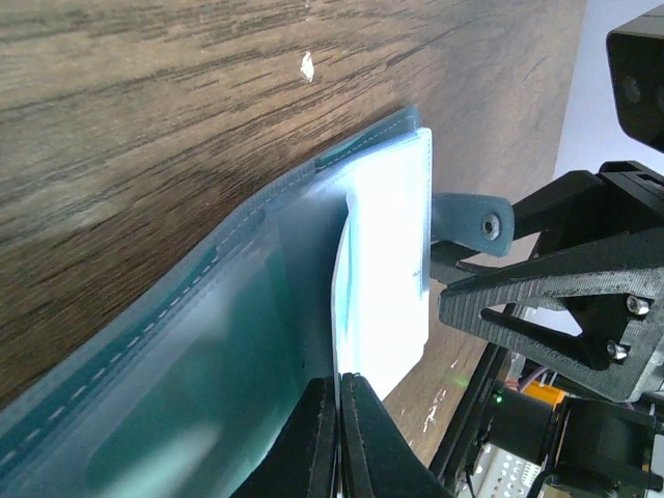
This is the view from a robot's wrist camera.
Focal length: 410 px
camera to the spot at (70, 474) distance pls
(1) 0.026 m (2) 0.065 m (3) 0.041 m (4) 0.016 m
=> 2
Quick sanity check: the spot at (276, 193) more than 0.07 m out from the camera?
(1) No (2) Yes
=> 2
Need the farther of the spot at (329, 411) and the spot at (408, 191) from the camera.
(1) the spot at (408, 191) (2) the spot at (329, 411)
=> 1
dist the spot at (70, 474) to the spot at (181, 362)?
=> 0.024 m
